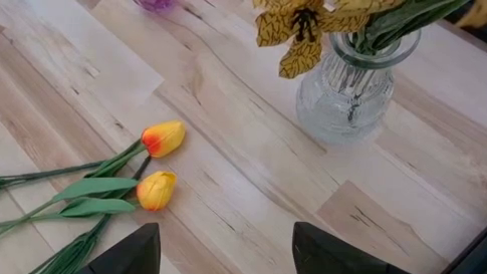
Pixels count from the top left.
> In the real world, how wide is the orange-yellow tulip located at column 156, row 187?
About 35 millimeters.
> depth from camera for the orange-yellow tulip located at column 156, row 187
About 304 millimeters.
